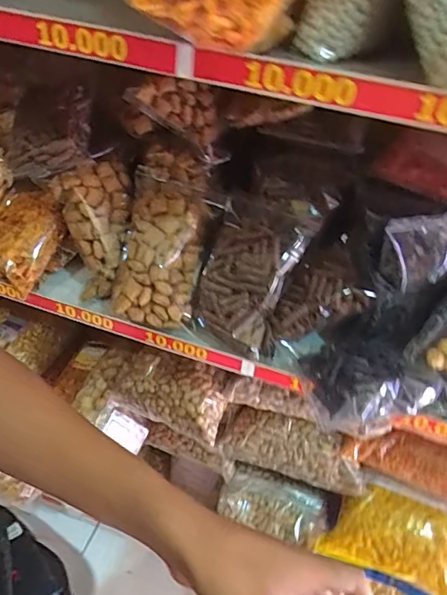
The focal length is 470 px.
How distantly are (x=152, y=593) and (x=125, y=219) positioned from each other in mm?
986

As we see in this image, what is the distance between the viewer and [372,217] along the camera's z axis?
648 millimetres

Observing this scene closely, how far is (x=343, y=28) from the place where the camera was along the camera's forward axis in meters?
0.423

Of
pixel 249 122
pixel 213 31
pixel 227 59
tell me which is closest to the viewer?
pixel 213 31

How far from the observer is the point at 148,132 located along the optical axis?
67.7 centimetres

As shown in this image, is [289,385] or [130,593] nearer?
[289,385]

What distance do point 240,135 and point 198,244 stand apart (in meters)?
0.163

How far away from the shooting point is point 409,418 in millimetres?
565

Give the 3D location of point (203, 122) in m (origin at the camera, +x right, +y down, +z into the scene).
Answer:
(-0.026, -0.235, 0.634)

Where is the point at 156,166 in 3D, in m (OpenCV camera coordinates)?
(-0.095, -0.185, 0.667)

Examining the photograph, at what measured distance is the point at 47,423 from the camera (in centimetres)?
33.7

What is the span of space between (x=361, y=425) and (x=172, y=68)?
0.552 metres

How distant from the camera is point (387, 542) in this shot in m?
0.742

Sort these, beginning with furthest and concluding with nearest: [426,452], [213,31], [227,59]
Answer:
[426,452] → [227,59] → [213,31]

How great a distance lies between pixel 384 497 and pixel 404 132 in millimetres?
572

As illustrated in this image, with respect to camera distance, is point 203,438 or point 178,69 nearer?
point 178,69

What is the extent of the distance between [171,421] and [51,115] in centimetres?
49.2

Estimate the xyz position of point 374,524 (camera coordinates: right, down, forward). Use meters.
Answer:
(0.243, 0.365, 0.756)

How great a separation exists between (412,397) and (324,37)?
15.10 inches

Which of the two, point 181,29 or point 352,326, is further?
point 352,326

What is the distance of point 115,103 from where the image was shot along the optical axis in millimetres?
680

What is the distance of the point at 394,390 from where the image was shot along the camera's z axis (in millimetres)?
522

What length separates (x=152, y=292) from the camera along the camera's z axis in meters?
0.629
